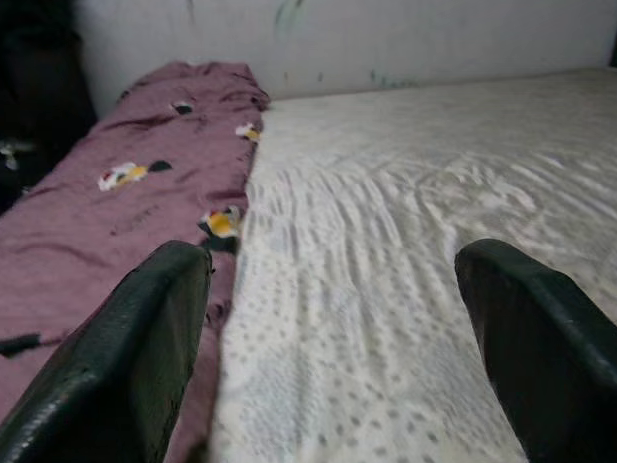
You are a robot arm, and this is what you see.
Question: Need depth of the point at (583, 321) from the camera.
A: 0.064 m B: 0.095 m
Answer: A

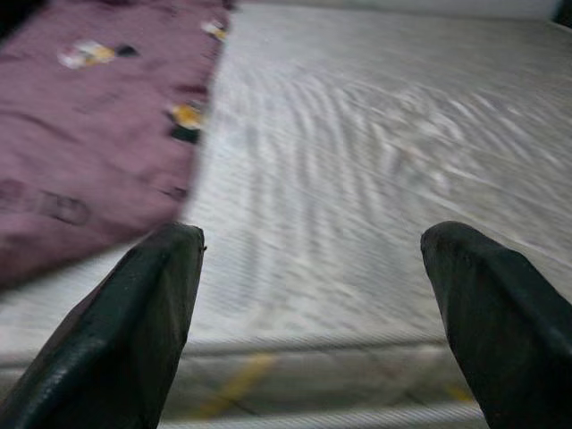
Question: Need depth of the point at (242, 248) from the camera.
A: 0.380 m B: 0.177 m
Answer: A

